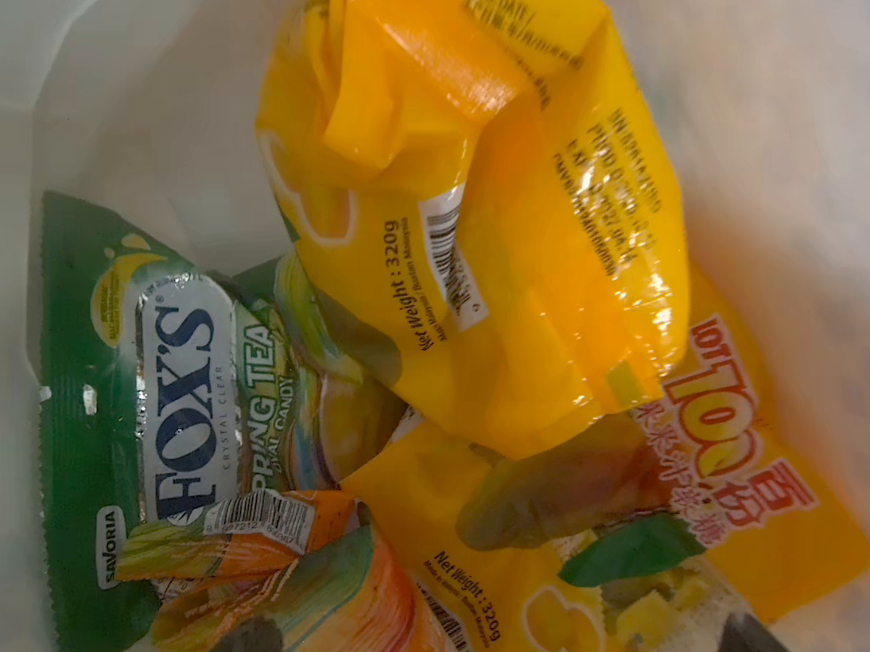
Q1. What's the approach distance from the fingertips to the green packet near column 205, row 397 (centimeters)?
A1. 10.6 centimeters or so.

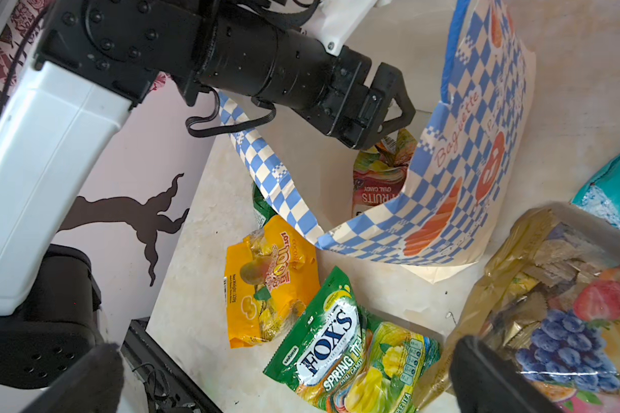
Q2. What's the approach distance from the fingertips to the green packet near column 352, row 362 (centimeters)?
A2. 19.1 centimeters or so.

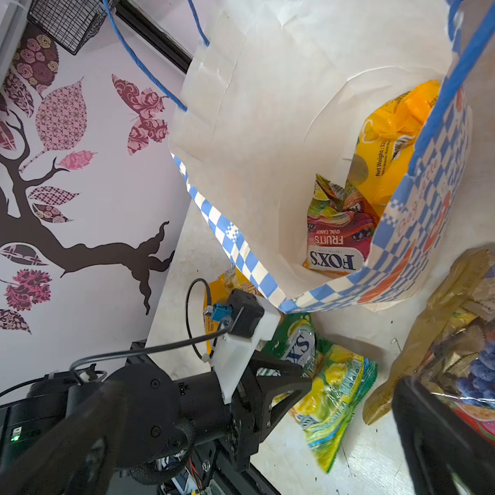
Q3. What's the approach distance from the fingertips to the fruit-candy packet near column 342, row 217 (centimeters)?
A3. 28.6 centimeters or so.

